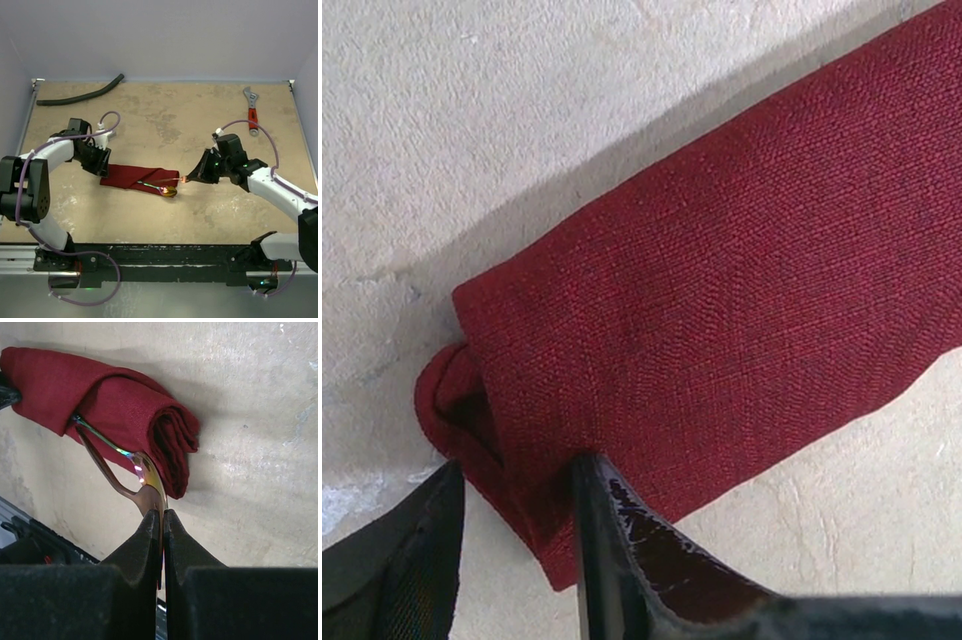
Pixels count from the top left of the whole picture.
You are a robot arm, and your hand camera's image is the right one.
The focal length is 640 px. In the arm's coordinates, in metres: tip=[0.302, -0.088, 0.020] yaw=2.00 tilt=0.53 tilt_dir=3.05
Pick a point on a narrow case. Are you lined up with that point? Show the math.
Narrow case: pixel (811, 237)
Spot straight below the gripper: (527, 469)
Error right in the image ≈ 0.058 m
Error up in the image ≈ 0.054 m
Image right, in the arm's axes = (cos(yaw), sin(yaw)) = (cos(2.00), sin(2.00)) = (-0.416, 0.909)
Image up, in the arm's axes = (-sin(yaw), cos(yaw)) = (-0.909, -0.416)
Move = error right × image right + error up × image up = 0.058 × (-0.416, 0.909) + 0.054 × (-0.909, -0.416) = (-0.073, 0.030) m
Target = tip + move = (0.302, -0.088) + (-0.073, 0.030) = (0.229, -0.058) m
Distance to move = √((-0.073)² + 0.030²) = 0.079 m
Lined up (within 0.02 m)? 0.079 ≥ 0.02, so no
